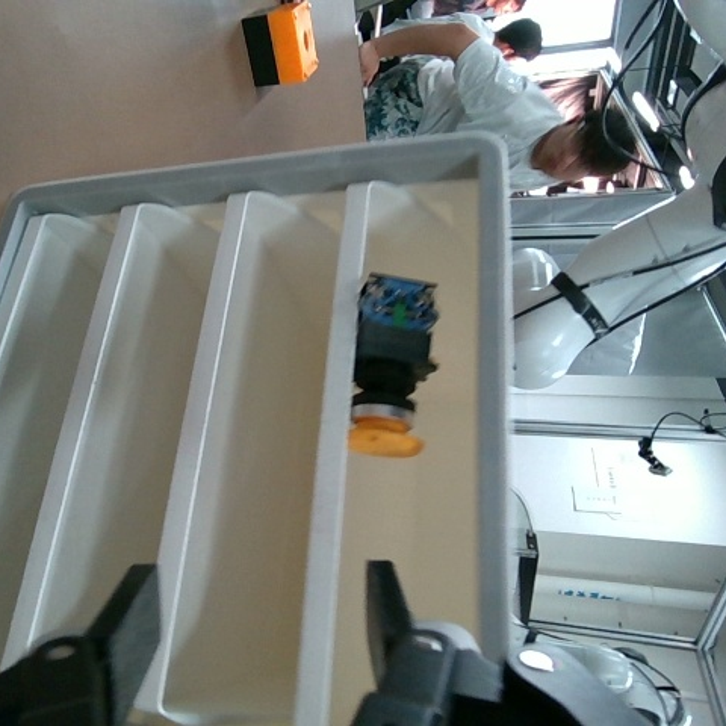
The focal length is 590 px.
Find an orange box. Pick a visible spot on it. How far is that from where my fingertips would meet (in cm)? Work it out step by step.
Where the fingertips would meet: at (264, 591), depth: about 16.4 cm
Orange box: at (277, 43), depth: about 66.0 cm
Forward = object depth - fingertip depth = 66.0 - 16.4 = 49.6 cm
Right of the fingertips: about -1.6 cm
Down from the fingertips: about -43.2 cm
Straight-line distance = sqrt(forward^2 + right^2 + down^2) = sqrt(49.6^2 + (-1.6)^2 + (-43.2)^2) = 65.8 cm
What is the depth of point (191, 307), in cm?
34.5
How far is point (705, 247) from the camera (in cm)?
68.2
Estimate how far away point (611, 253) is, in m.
0.766
